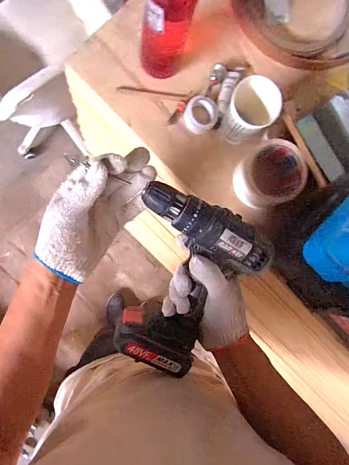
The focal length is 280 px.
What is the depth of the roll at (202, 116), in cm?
46.5
